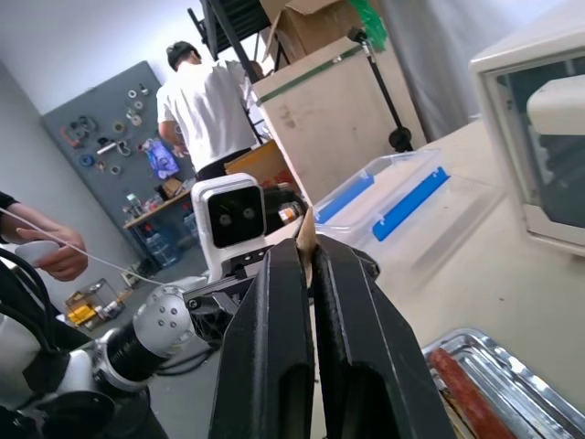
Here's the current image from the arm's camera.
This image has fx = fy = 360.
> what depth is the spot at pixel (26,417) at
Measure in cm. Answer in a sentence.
Relative to the camera, the spot at pixel (26,417) sits at a depth of 27cm.
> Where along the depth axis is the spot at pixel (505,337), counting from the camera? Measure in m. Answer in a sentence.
In this image, the depth of the spot at pixel (505,337) is roughly 0.28m.
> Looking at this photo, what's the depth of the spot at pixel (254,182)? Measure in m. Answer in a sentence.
From the viewpoint of this photo, the spot at pixel (254,182) is 0.26m away.
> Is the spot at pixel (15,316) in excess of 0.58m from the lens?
no
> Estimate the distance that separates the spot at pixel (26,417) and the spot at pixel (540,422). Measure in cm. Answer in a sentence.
In the real scene, the spot at pixel (26,417) and the spot at pixel (540,422) are separated by 35cm, point to point.
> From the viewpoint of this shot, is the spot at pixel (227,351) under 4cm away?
no
